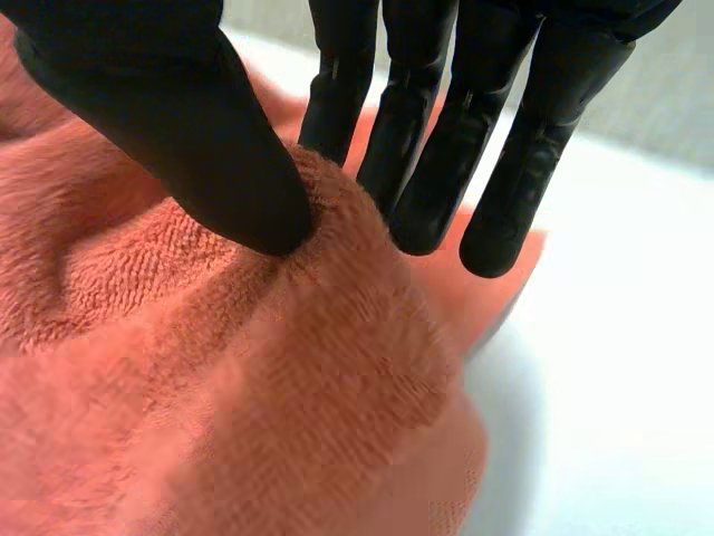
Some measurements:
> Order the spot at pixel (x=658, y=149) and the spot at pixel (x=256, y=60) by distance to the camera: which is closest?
spot at pixel (x=658, y=149)
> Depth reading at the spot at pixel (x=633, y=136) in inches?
22.7
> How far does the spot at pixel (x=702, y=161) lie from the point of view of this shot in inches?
21.5
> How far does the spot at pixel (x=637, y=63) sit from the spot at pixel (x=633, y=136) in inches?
3.6
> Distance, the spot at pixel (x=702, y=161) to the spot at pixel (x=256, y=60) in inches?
26.8
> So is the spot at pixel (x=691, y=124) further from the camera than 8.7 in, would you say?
yes
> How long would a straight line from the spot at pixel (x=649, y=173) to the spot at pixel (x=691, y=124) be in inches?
2.9
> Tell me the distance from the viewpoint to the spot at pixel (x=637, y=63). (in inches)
21.5
